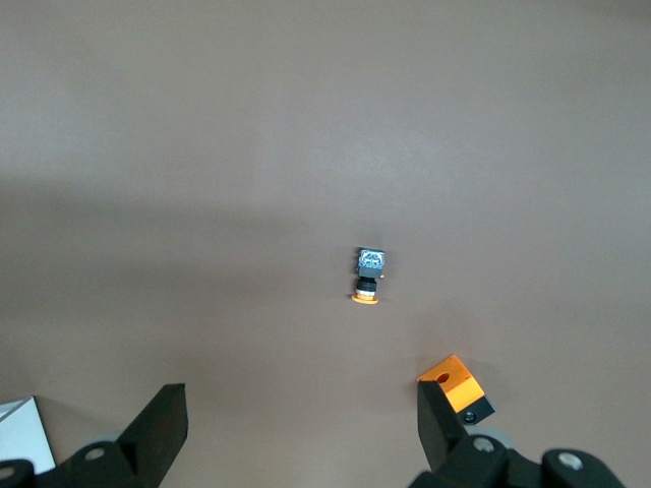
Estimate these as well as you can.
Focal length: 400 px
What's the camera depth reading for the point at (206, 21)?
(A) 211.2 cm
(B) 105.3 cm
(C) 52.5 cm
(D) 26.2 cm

(C) 52.5 cm

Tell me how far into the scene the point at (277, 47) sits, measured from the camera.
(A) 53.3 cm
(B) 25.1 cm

(A) 53.3 cm

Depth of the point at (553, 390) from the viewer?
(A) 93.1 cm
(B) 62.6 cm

(B) 62.6 cm

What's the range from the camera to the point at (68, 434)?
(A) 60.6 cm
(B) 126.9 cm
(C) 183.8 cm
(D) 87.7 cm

(A) 60.6 cm

